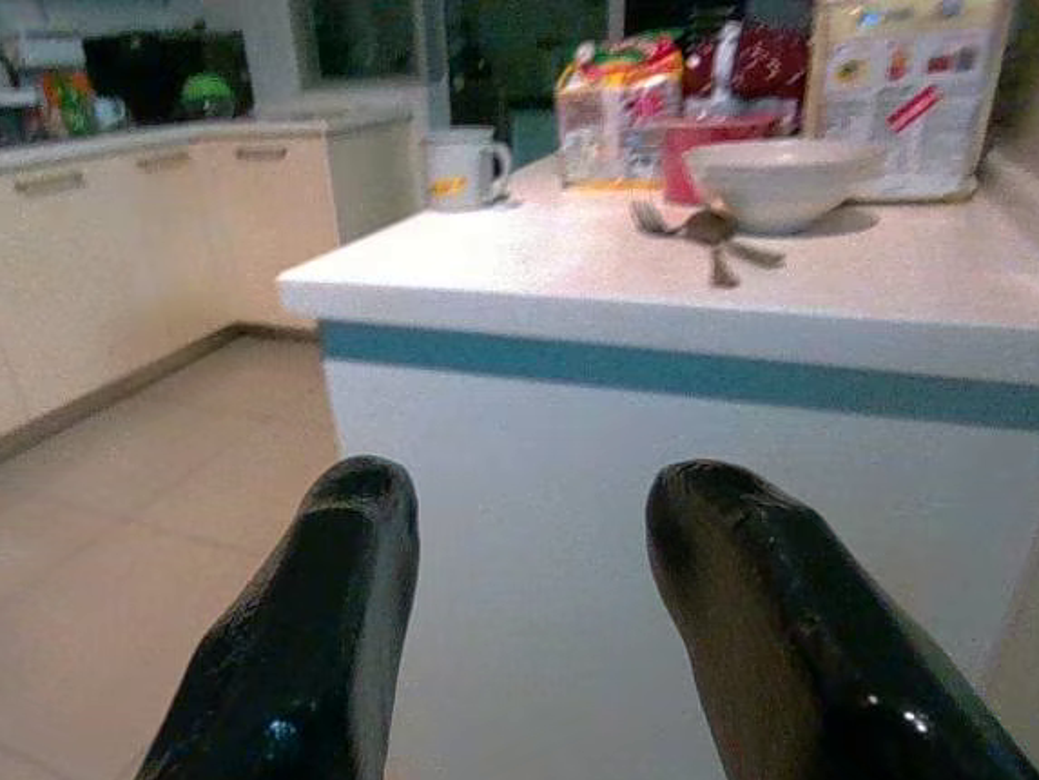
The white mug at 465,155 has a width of 93 mm.
